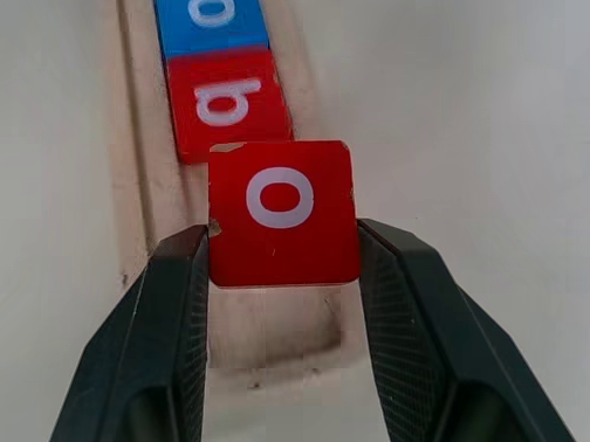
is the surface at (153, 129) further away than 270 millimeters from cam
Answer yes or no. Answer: no
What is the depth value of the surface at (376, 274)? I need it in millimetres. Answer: roughly 86 millimeters
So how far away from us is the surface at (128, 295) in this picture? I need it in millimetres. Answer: roughly 68 millimeters
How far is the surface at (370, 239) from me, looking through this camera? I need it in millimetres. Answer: roughly 90 millimeters
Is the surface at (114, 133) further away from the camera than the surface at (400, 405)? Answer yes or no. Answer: yes
